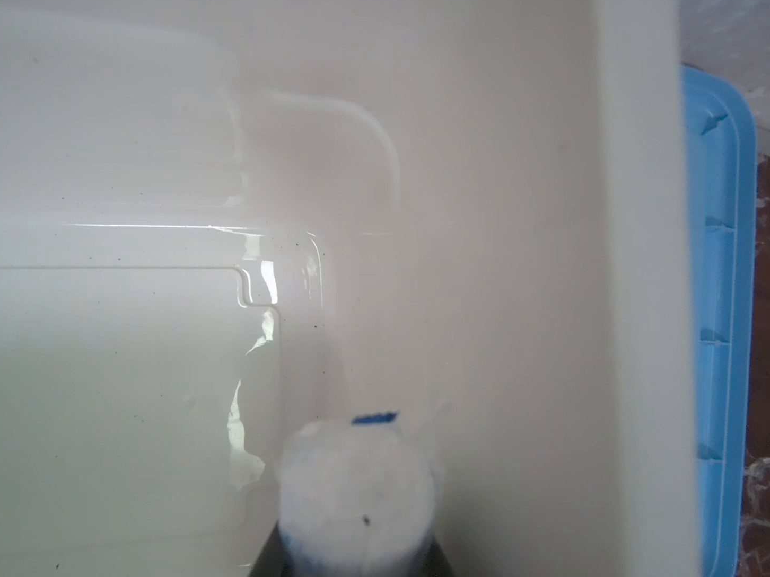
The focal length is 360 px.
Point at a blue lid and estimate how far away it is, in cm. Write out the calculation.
Location: (720, 321)
Edges: (718, 78), (737, 565)
Size in the image = √((737 - 718)² + (565 - 78)²) = 487 px
Actual size ≈ 32.2 cm
Depth = focal length × actual size / size in the image = 360 × 32.2 / 487 = 23.8 cm
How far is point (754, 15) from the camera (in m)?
0.218
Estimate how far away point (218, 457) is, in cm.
19.5
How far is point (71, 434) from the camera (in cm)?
18.3
